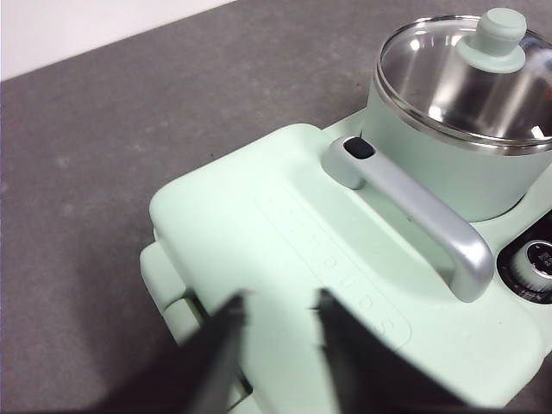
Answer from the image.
Operator: How much more distant than point 330,357 is point 26,142? Answer in inches. Format: JSON
Robot: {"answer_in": 13.6}
Operator: Let me know the depth of point 47,285. Answer in inches. Format: JSON
Robot: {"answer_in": 13.9}
Operator: Judging from the image, how far is point 47,285 from point 114,150? Answer in inches. Format: JSON
Robot: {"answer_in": 6.7}
